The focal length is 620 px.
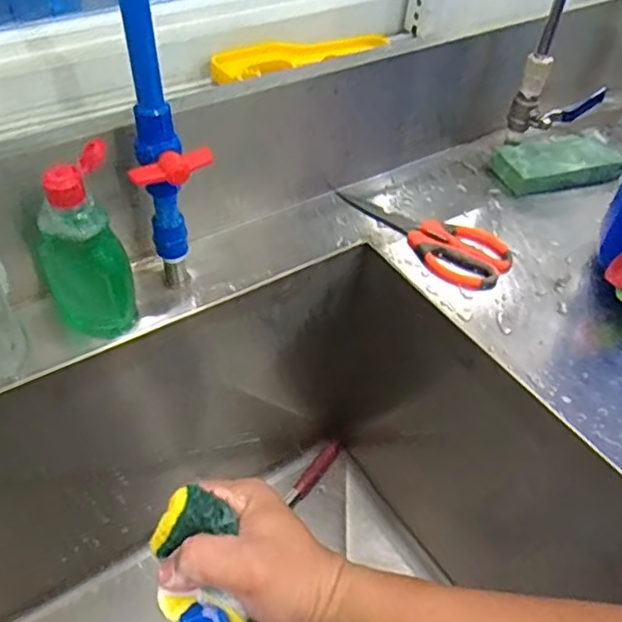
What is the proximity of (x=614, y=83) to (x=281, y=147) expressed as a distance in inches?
23.62

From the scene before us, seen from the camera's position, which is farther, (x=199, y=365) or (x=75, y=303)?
(x=199, y=365)

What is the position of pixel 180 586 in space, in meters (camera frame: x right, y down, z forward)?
(-0.066, 0.139, 0.311)

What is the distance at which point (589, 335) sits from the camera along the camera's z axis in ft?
1.91

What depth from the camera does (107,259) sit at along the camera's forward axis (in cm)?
49.7

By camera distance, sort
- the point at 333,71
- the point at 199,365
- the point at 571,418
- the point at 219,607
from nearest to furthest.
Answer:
the point at 219,607 → the point at 571,418 → the point at 333,71 → the point at 199,365

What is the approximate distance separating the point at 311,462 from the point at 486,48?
568 millimetres

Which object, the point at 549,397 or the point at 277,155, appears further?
the point at 277,155

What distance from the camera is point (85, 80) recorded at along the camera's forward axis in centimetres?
55.3

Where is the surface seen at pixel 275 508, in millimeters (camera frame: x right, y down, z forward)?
(-21, 115, 358)

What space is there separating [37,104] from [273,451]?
579mm

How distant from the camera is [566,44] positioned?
3.111ft

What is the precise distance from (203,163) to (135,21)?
0.11 m

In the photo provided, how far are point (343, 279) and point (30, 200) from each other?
0.32 m

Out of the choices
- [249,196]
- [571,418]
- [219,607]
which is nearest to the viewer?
[219,607]

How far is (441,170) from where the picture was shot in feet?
2.47

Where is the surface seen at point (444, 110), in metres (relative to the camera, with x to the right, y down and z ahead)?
(0.158, -0.238, 0.730)

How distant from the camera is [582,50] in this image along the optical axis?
937 millimetres

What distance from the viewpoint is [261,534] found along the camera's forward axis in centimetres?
33.1

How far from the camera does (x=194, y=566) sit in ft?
1.00

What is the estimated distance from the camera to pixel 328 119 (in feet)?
2.09

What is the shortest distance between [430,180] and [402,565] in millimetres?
494

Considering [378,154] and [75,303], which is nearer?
[75,303]
